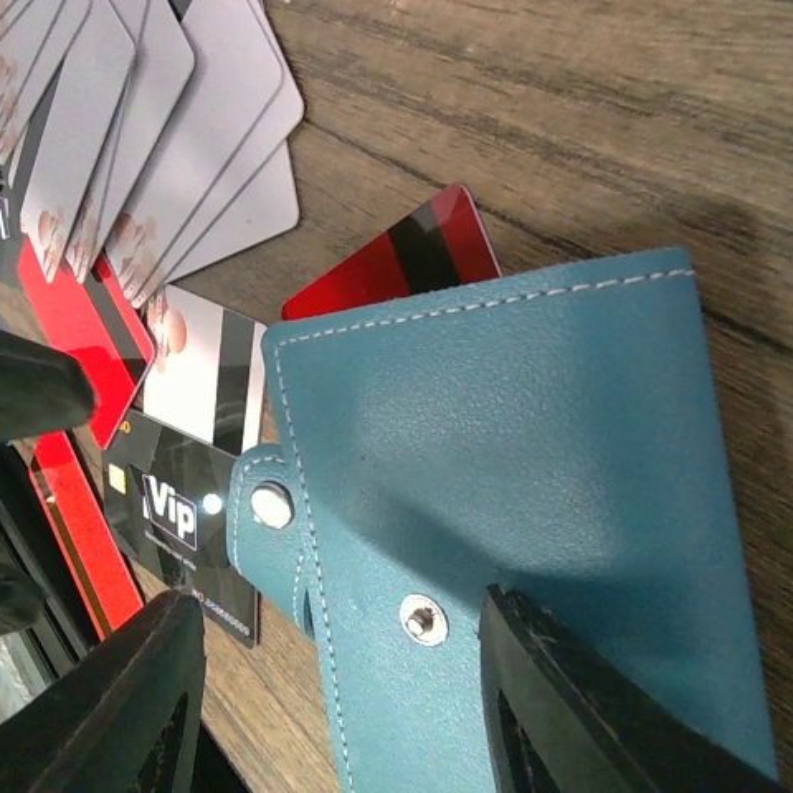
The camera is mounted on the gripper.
In a depth map from this camera where larger values mean farther, would the white card near column 98, row 61 have a smaller value than the red card near column 436, row 248? No.
If the camera may only move in a straight line, which of the red card near column 436, row 248 or the white card near column 98, row 61 is the longer trip to bump? The white card.
If air were blown at the white card near column 98, row 61 from the outside inward toward the photo's middle, which way would the white card near column 98, row 61 be pushed, right or left? Right.
Pulling the white card near column 98, row 61 toward the side edge of the photo it's closest to: right or left? Left.
